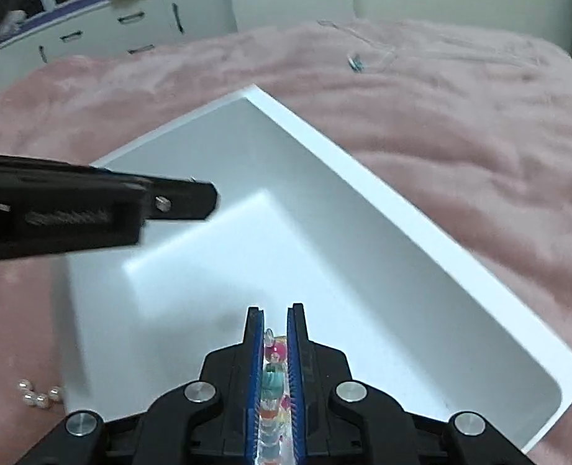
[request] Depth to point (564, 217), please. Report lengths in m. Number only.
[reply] 0.253
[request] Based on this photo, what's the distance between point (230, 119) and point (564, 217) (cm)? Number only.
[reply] 28.7
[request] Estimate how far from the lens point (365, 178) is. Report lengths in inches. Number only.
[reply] 7.6
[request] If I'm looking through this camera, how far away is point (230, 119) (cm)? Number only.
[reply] 28.9
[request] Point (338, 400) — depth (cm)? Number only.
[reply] 7.5
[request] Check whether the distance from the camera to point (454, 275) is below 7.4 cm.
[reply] nope
